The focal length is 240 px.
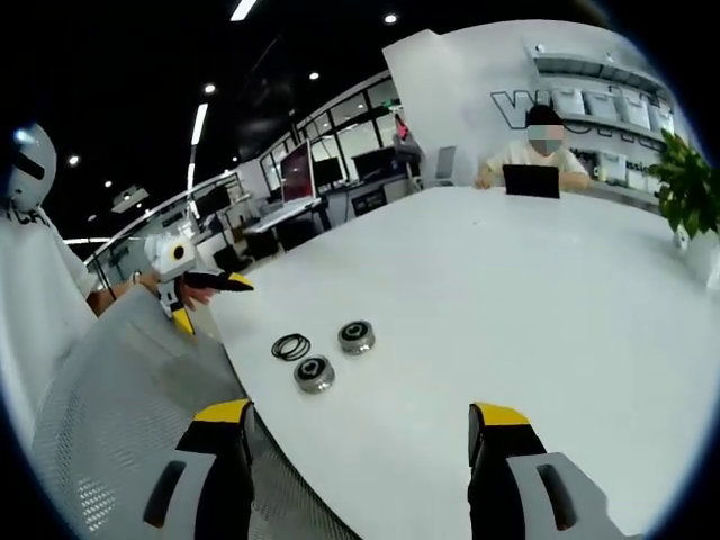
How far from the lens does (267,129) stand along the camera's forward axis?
148.17 inches

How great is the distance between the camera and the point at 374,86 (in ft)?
9.093

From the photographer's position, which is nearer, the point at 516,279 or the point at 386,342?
the point at 386,342

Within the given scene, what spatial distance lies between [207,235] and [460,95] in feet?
13.899

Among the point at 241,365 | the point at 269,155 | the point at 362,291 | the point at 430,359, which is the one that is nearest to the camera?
the point at 430,359

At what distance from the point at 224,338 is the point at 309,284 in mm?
196

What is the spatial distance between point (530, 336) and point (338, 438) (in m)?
0.216

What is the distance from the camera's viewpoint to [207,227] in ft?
11.264

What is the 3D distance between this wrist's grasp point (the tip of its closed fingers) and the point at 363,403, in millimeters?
87

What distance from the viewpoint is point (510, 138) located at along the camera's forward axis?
66.89 inches

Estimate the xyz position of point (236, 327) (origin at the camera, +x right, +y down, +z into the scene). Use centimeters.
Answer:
(-22.8, 7.1, 38.6)

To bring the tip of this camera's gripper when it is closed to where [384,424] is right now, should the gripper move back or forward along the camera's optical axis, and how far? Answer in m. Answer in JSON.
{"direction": "forward", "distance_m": 0.051}

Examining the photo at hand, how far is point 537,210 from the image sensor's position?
0.522 metres

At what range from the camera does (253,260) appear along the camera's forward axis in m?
3.680

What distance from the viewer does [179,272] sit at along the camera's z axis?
0.980 feet

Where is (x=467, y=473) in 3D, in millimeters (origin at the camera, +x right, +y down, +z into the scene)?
(74, 130, 118)

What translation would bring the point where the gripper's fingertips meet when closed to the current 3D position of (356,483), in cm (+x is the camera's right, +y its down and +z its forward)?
(-0.9, 8.4, 0.9)

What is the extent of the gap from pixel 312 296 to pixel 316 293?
0.011m

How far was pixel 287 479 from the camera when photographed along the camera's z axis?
0.152 meters

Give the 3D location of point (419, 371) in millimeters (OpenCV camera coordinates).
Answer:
(55, 81, 217)

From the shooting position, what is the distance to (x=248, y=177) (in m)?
4.865

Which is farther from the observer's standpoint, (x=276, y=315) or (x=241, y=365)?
(x=276, y=315)

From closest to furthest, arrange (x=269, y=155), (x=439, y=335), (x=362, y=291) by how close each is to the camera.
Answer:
(x=439, y=335) → (x=362, y=291) → (x=269, y=155)

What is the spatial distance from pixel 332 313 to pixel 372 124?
399.6 cm

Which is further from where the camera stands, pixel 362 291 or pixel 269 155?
pixel 269 155

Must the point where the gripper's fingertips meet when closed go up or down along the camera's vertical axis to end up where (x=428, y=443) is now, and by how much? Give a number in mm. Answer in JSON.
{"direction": "down", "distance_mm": 58}

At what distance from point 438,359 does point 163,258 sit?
16.01 inches
